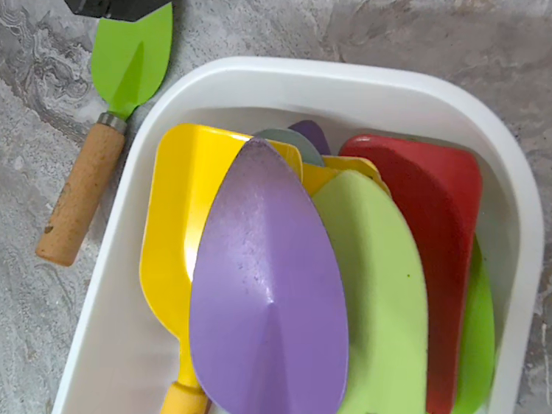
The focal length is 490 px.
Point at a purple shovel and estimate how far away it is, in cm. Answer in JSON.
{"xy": [265, 285], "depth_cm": 15.6}
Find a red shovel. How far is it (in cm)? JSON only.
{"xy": [432, 174], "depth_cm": 18.6}
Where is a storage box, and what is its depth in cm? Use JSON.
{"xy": [246, 94], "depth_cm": 21.6}
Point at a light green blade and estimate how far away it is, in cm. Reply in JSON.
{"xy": [133, 46], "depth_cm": 32.0}
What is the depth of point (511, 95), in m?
0.21
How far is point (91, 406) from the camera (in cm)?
21.0
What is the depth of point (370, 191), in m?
0.18
